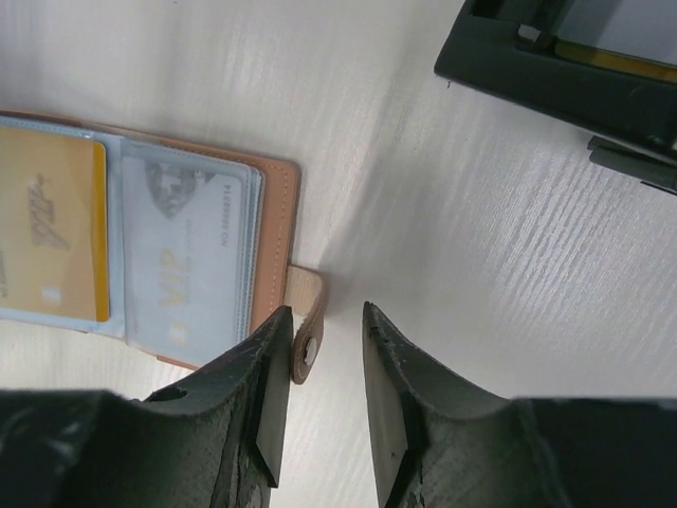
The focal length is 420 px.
What is the distance between the camera and point <181, 235> (millimeters)? Digits only.
180
What distance separates the metal snap from the camera (millimeters)? Digits only.
147
